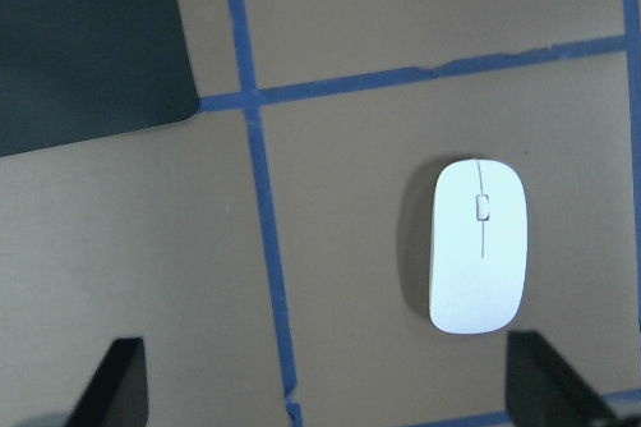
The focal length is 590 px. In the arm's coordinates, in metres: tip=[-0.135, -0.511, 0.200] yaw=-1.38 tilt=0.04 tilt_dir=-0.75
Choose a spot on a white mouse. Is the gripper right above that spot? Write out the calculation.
White mouse: at (478, 214)
Where the gripper would land: (287, 194)
Error right in the picture ≈ 0.114 m
Error up in the picture ≈ -0.011 m
Picture right, in the arm's axes = (cos(yaw), sin(yaw)) = (cos(-1.38), sin(-1.38)) = (0.190, -0.982)
Picture up, in the arm's axes = (-sin(yaw), cos(yaw)) = (0.982, 0.190)
Move = error right × picture right + error up × picture up = 0.114 × (0.190, -0.982) + (-0.011) × (0.982, 0.190) = (0.011, -0.114) m
New position = tip + move = (-0.135, -0.511) + (0.011, -0.114) = (-0.124, -0.625) m
Length of the move = √(0.011² + (-0.114)²) = 0.115 m
Lined up (within 0.02 m)? 0.115 ≥ 0.02, so no
